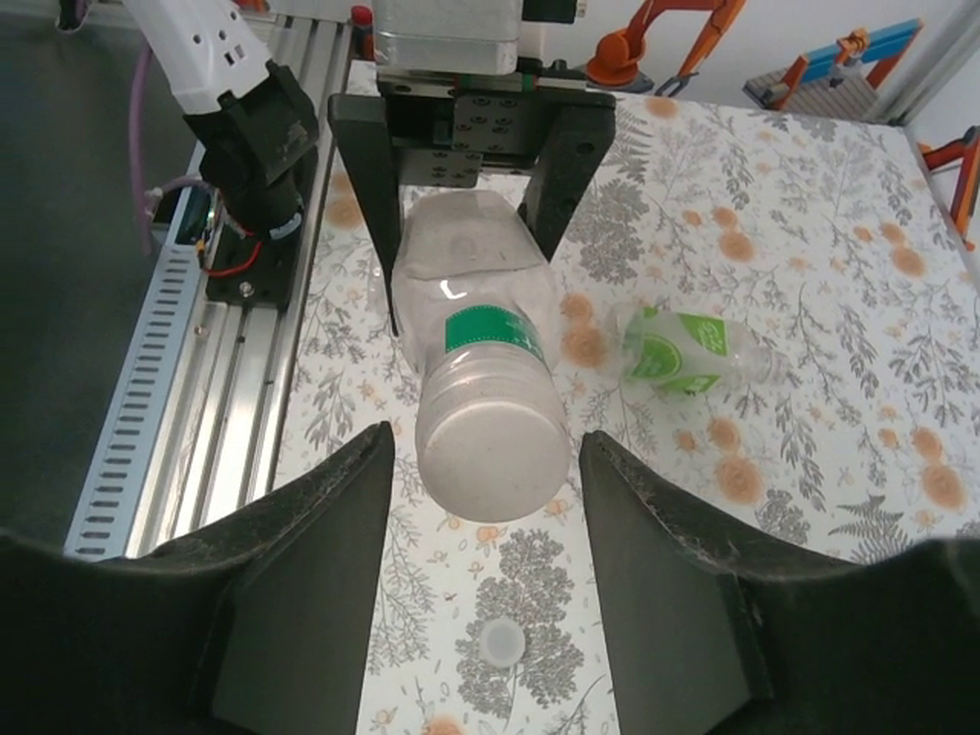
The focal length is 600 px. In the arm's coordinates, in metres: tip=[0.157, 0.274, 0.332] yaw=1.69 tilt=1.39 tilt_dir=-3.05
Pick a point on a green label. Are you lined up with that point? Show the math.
Green label: pixel (481, 322)
Spot straight below the gripper: (485, 442)
Offset right in the picture ~ 0.000 m
Offset up in the picture ~ 0.045 m
Picture right, in the arm's axes = (cos(yaw), sin(yaw)) = (cos(1.69), sin(1.69)) = (-0.119, 0.993)
Picture up, in the arm's axes = (-sin(yaw), cos(yaw)) = (-0.993, -0.119)
Move = offset right * picture right + offset up * picture up = 0.000 * (-0.119, 0.993) + 0.045 * (-0.993, -0.119) = (-0.045, -0.005) m
Goal = tip + move = (0.157, 0.274) + (-0.045, -0.005) = (0.112, 0.269) m
Length of the move = sqrt((-0.045)**2 + (-0.005)**2) = 0.045 m
Lined up (within 0.02 m)? 0.045 >= 0.02, so no
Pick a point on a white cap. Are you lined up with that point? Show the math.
White cap: pixel (501, 636)
Spot straight below the gripper: (485, 442)
Offset right in the picture ~ 0.058 m
Offset up in the picture ~ -0.014 m
Picture right, in the arm's axes = (cos(yaw), sin(yaw)) = (cos(1.69), sin(1.69)) = (-0.119, 0.993)
Picture up, in the arm's axes = (-sin(yaw), cos(yaw)) = (-0.993, -0.119)
Move = offset right * picture right + offset up * picture up = 0.058 * (-0.119, 0.993) + (-0.014) * (-0.993, -0.119) = (0.007, 0.059) m
Goal = tip + move = (0.157, 0.274) + (0.007, 0.059) = (0.164, 0.333) m
Length of the move = sqrt(0.007**2 + 0.059**2) = 0.059 m
Lined up (within 0.02 m)? 0.059 >= 0.02, so no
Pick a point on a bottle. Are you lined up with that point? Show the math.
Bottle: pixel (689, 352)
Spot straight below the gripper: (485, 442)
Offset right in the picture ~ 0.205 m
Offset up in the picture ~ 0.197 m
Picture right, in the arm's axes = (cos(yaw), sin(yaw)) = (cos(1.69), sin(1.69)) = (-0.119, 0.993)
Picture up, in the arm's axes = (-sin(yaw), cos(yaw)) = (-0.993, -0.119)
Move = offset right * picture right + offset up * picture up = 0.205 * (-0.119, 0.993) + 0.197 * (-0.993, -0.119) = (-0.220, 0.180) m
Goal = tip + move = (0.157, 0.274) + (-0.220, 0.180) = (-0.063, 0.454) m
Length of the move = sqrt((-0.220)**2 + 0.180**2) = 0.284 m
Lined up (within 0.02 m)? 0.284 >= 0.02, so no
